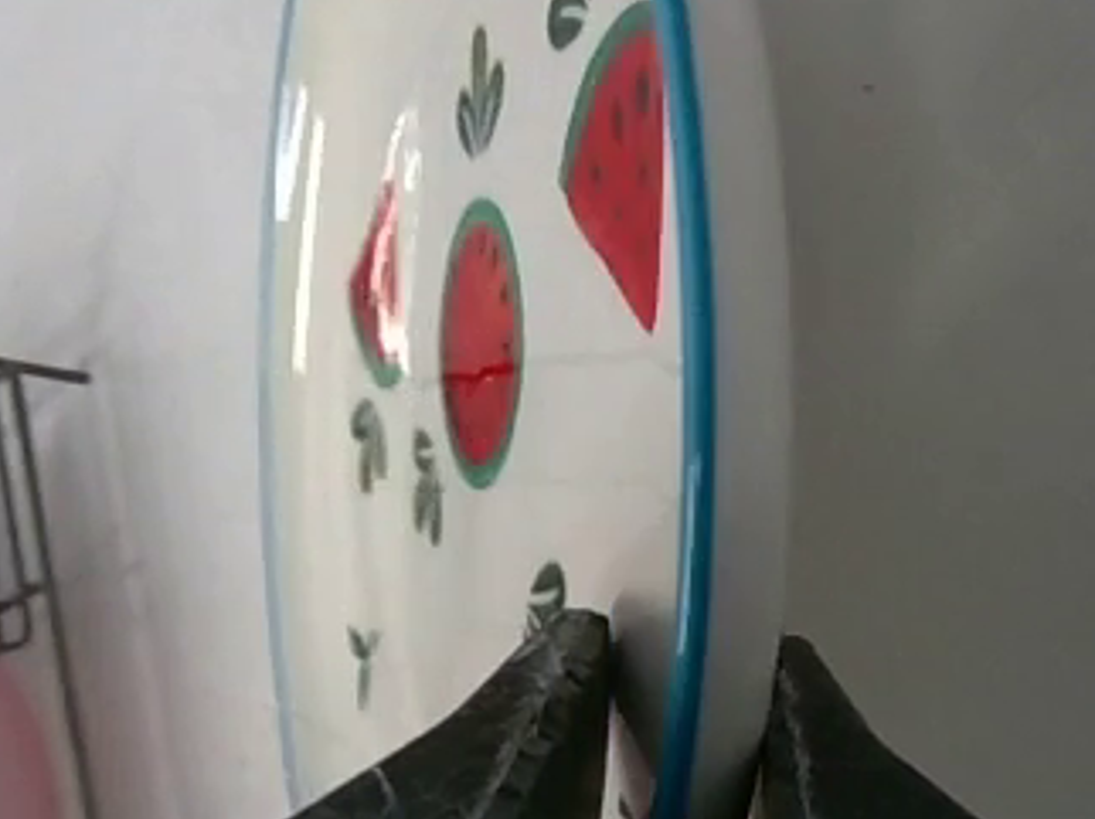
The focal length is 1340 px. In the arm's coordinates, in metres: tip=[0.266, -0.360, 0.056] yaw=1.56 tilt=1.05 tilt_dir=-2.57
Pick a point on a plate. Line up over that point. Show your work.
Plate: at (532, 304)
Where the gripper would land: (877, 618)
Error right in the picture ≈ -0.056 m
Error up in the picture ≈ 0.042 m
Picture right, in the arm's axes = (cos(yaw), sin(yaw)) = (cos(1.56), sin(1.56)) = (0.011, 1.000)
Picture up, in the arm's axes = (-sin(yaw), cos(yaw)) = (-1.000, 0.011)
Move = error right × picture right + error up × picture up = -0.056 × (0.011, 1.000) + 0.042 × (-1.000, 0.011) = (-0.043, -0.056) m
New position = tip + move = (0.266, -0.360) + (-0.043, -0.056) = (0.223, -0.416) m
Length of the move = √((-0.043)² + (-0.056)²) = 0.071 m
Lined up to begin with (within 0.02 m)? 0.071 ≥ 0.02, so no
